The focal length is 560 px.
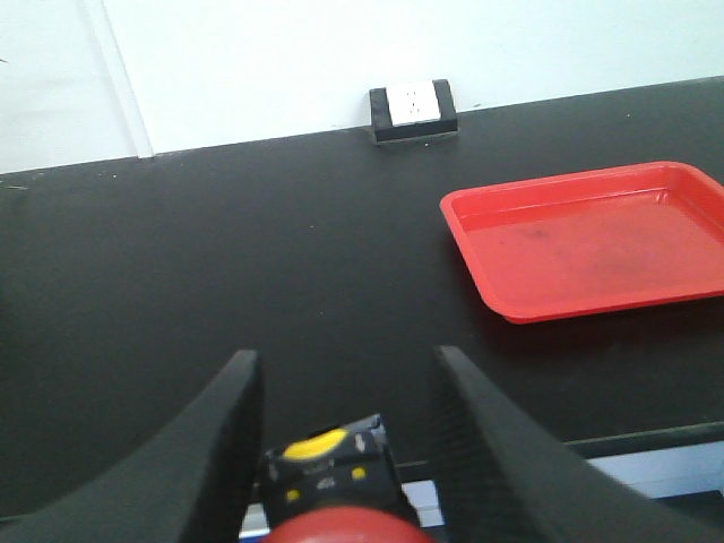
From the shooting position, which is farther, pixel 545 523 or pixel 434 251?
pixel 434 251

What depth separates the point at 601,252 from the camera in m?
0.636

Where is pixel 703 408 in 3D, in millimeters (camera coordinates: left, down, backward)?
(-282, 131, -452)

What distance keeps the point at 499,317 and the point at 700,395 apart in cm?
18.0

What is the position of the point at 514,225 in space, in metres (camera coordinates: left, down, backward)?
(-0.206, -0.025, -0.706)

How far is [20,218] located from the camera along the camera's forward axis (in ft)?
2.962

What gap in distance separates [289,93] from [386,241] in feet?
1.455

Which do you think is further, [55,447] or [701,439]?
[55,447]

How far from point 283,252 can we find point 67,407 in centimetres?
29.9

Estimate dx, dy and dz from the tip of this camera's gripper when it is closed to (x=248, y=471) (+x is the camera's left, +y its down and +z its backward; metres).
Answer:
(0.018, 0.010, 0.020)

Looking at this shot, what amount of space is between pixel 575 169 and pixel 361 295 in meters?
0.405

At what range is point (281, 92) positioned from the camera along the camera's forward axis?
102.6 centimetres

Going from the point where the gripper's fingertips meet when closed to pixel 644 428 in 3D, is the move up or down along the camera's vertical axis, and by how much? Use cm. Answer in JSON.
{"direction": "down", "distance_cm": 11.4}

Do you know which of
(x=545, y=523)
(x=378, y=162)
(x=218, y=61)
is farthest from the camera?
(x=218, y=61)

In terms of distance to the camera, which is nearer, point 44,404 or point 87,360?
point 44,404

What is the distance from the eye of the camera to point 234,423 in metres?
0.087

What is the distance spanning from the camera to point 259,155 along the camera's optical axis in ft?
3.298

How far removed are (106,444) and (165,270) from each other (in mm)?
266

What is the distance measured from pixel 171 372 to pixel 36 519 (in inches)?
20.93

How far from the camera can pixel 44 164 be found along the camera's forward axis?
1070 mm

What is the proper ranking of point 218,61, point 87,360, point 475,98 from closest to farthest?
point 87,360 → point 218,61 → point 475,98

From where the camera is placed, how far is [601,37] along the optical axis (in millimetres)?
1013

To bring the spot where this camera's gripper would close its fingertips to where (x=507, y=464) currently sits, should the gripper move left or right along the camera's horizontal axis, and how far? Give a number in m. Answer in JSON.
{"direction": "right", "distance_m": 0.021}

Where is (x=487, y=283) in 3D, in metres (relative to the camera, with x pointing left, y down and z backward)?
(-0.139, 0.038, -0.568)

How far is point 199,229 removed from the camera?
805 millimetres

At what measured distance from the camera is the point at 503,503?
7.4cm

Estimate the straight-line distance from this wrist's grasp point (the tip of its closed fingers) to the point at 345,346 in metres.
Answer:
0.447
